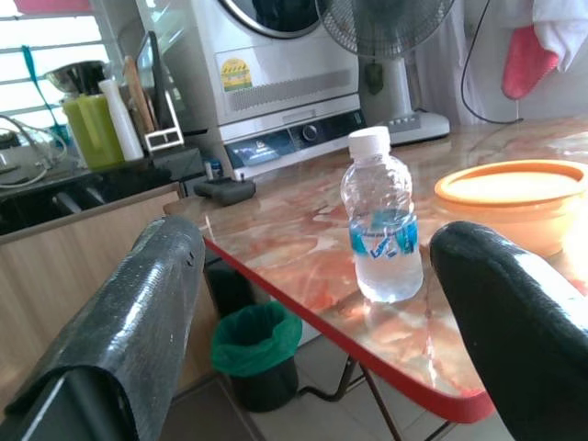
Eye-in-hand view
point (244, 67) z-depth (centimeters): 106
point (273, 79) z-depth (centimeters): 111
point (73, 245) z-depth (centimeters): 103
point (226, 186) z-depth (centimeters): 78
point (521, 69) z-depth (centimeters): 90
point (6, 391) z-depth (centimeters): 102
